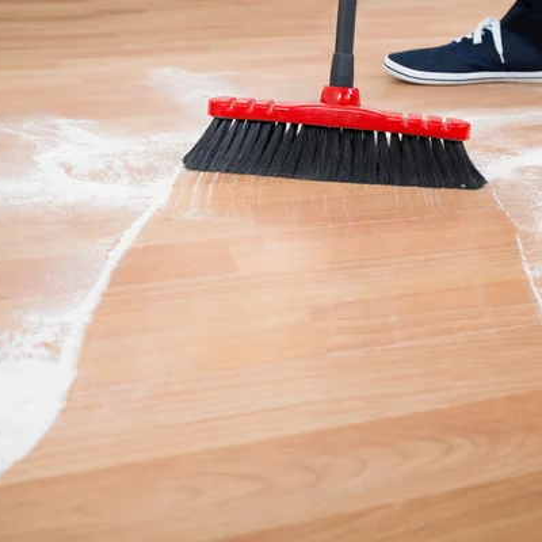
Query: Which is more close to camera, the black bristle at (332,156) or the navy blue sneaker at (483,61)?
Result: black bristle
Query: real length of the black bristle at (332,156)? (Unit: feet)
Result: 1.1
